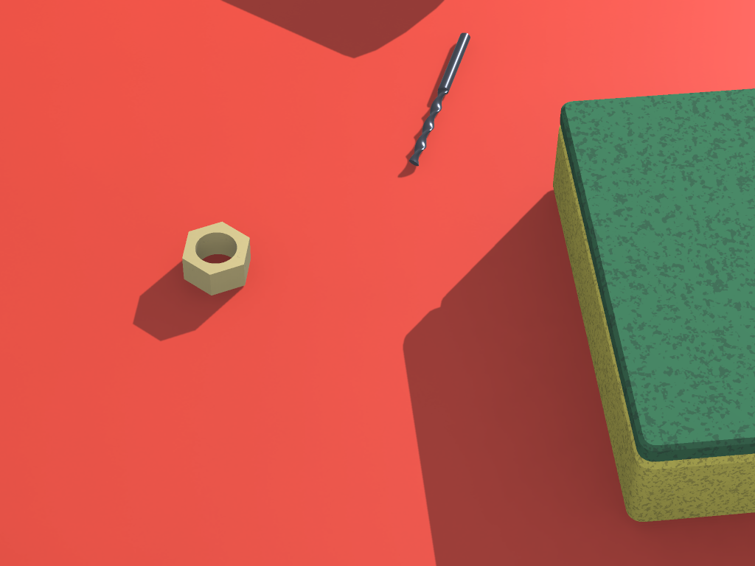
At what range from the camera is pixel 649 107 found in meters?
0.558

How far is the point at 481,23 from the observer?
624 mm

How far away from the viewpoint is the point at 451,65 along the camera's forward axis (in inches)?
23.91

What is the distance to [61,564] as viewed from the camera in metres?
0.501

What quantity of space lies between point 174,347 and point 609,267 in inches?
4.39

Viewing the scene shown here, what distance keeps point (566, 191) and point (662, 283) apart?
0.050 m

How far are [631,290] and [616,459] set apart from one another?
4.1 centimetres

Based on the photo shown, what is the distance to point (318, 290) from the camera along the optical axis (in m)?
0.556

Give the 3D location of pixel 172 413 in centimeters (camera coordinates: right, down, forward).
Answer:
(-5.1, 3.2, 53.0)

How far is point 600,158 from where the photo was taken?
1.789ft

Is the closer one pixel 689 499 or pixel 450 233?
pixel 689 499

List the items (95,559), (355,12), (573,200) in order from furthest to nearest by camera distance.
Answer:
(355,12)
(573,200)
(95,559)

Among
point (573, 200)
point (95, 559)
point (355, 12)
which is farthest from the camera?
point (355, 12)

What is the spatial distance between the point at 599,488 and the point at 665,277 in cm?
5.3

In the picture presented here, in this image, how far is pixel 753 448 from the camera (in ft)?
1.608

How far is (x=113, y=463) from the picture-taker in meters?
0.520

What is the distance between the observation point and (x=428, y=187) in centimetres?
58.1

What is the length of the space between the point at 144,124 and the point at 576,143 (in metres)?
0.124

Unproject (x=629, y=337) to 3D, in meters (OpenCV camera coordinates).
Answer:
(0.059, 0.013, 0.507)

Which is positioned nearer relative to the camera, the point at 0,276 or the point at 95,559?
the point at 95,559

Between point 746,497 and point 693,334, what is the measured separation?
0.040m

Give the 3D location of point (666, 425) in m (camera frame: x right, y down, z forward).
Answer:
(0.066, 0.033, 0.491)
